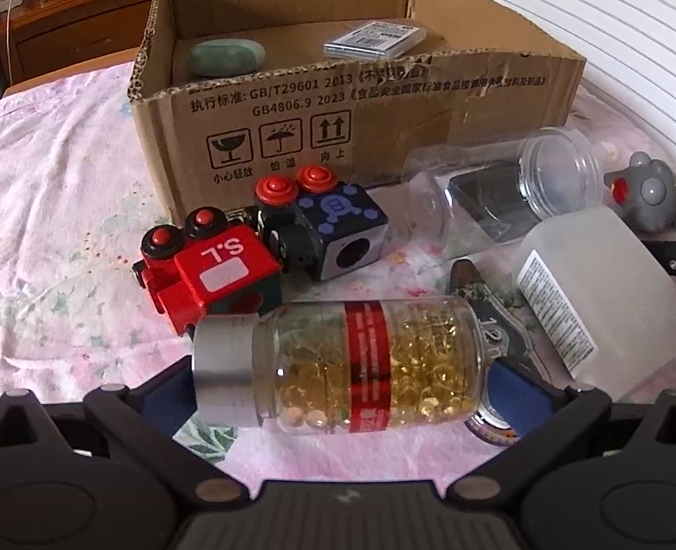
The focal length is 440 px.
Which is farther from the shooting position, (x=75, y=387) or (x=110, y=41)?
(x=110, y=41)

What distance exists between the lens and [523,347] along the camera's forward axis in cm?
17.2

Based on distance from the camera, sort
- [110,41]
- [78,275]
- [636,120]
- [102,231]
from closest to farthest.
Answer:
[78,275] → [102,231] → [636,120] → [110,41]

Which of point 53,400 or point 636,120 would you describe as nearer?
point 53,400

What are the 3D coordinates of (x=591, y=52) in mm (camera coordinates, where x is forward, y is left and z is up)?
(437, -323, 280)

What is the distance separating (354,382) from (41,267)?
178mm

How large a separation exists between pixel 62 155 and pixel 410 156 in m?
0.233

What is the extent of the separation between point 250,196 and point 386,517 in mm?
185

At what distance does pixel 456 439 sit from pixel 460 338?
0.050 metres

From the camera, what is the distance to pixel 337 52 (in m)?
0.307

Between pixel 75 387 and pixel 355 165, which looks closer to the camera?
pixel 75 387

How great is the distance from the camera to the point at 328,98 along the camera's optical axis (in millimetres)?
187

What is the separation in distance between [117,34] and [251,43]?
2.865 feet

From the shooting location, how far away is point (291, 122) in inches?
7.47

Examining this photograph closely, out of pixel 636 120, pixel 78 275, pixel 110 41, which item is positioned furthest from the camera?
pixel 110 41

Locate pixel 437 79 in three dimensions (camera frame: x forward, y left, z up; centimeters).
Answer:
(19.5, -4.9, 9.5)

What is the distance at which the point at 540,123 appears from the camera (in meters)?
0.240

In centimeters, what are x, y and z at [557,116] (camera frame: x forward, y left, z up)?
(24.0, -13.9, 9.9)

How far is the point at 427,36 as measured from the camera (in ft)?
1.178

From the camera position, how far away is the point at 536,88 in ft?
0.712

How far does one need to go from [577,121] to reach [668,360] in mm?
250

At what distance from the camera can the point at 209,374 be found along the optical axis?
0.119 meters

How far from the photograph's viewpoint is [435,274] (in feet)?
0.678
